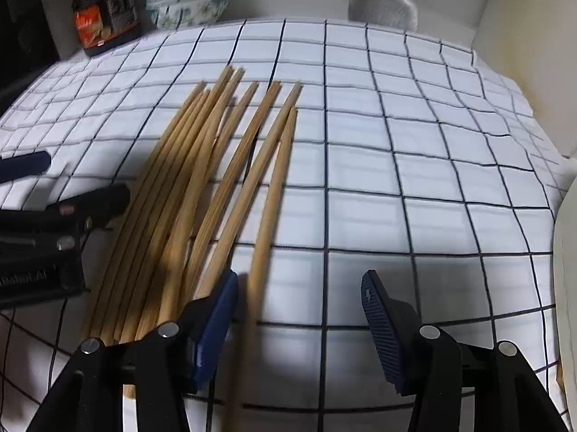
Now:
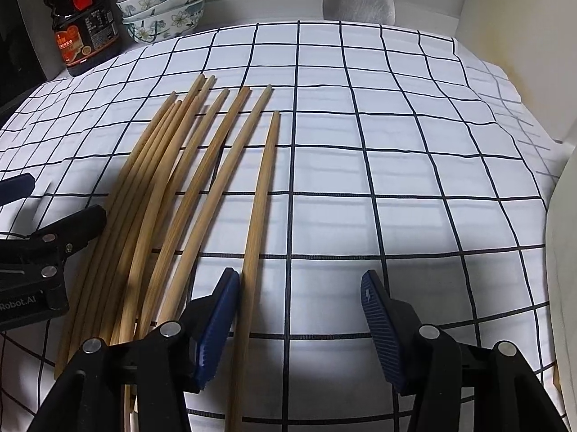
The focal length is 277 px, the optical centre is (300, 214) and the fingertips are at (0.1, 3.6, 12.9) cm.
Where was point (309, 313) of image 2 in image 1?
[345, 304]
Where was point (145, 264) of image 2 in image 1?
[183, 250]
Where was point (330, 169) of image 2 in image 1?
[361, 168]
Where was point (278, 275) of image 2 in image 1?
[315, 267]
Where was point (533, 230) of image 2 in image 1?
[542, 238]
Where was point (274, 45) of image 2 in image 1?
[301, 42]
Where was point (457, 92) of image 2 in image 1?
[475, 103]
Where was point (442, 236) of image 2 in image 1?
[464, 238]
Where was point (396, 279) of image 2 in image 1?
[422, 276]
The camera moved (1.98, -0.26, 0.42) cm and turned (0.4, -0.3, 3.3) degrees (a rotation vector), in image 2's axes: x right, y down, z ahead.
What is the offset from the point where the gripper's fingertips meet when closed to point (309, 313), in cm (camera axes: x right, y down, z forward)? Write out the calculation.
Match in image 1: (345, 304)
Lens distortion: small
Without the rotation = (345, 304) rotated by (-0.4, 0.3, -3.3) degrees = (352, 303)
Parallax in x = 352 - 309 = 43 px
Pixels from centre = 352 - 300 = 52 px
Depth = (focal length * move right - pixels from centre * move ahead) / parallax = (277 * 1.98 - 52 * 0.42) / 43 = (548.46 - 21.84) / 43 = 526.62 / 43 = 12.2 cm
Right of the camera: about 0.4 cm
Down from the camera: about 4.6 cm
From the fingertips = (right, down, depth) - fingertips = (0.4, 4.6, 12.2) - (0.1, 3.6, 12.9) = (0.3, 1.0, -0.7) cm
Would the fingertips close on that exact spot? yes
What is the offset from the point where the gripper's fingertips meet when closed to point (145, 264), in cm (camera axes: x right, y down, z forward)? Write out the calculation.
Match in image 1: (183, 250)
Lens distortion: too large to triangulate
Depth: about 12.6 cm
Right of the camera: about -8.0 cm
Down from the camera: about 2.6 cm
From the fingertips = (right, down, depth) - fingertips = (-8.0, 2.6, 12.6) - (0.1, 3.6, 12.9) = (-8.1, -1.0, -0.3) cm
Would the fingertips close on that exact spot? no
